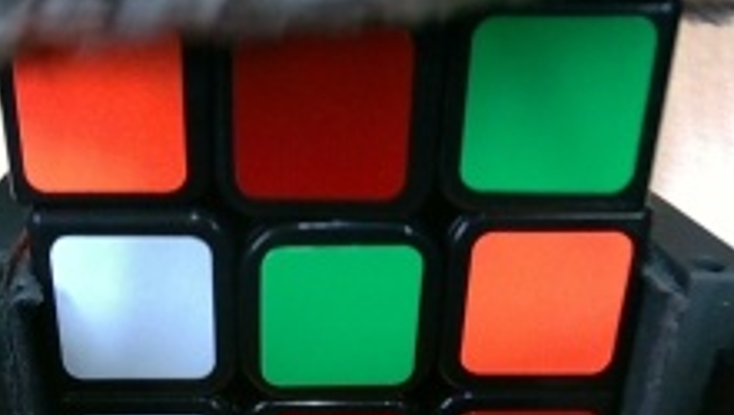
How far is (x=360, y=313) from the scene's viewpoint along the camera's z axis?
76 mm

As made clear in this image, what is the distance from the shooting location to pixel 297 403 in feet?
0.26

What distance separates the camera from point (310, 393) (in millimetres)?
78

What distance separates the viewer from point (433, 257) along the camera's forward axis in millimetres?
75

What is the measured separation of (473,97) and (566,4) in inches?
0.46

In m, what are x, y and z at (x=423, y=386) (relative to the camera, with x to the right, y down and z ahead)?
(0.006, 0.020, 0.081)

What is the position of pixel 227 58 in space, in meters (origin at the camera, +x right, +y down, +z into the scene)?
(-0.013, -0.014, 0.067)

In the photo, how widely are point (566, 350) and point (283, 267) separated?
0.03m

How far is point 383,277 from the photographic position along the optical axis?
7.5cm

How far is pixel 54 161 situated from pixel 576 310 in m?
0.06

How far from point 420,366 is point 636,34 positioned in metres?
0.04

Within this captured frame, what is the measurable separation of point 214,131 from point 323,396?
3.1cm

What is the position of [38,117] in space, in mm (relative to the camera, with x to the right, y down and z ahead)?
(-32, -9, 66)

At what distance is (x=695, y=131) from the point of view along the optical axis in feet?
0.60

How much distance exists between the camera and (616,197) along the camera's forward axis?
0.08 meters

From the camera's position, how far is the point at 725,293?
0.07 m

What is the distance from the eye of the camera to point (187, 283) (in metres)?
0.07

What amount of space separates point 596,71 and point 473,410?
3.7cm
